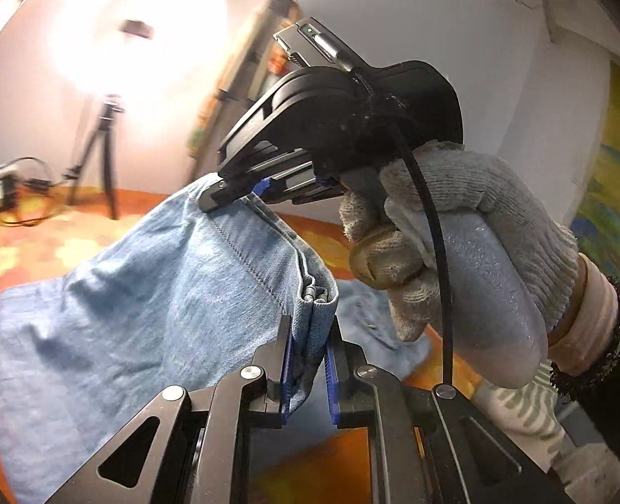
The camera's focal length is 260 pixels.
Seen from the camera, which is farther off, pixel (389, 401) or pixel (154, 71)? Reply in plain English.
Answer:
Pixel (154, 71) lies farther out.
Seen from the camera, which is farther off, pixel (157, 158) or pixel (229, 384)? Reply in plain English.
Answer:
Pixel (157, 158) lies farther out.
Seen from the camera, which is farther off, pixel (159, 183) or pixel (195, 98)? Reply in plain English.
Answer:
Pixel (159, 183) lies farther out.
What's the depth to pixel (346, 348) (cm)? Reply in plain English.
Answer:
The depth is 9.1cm.
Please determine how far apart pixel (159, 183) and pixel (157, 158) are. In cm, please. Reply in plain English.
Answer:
I get 6.5cm.
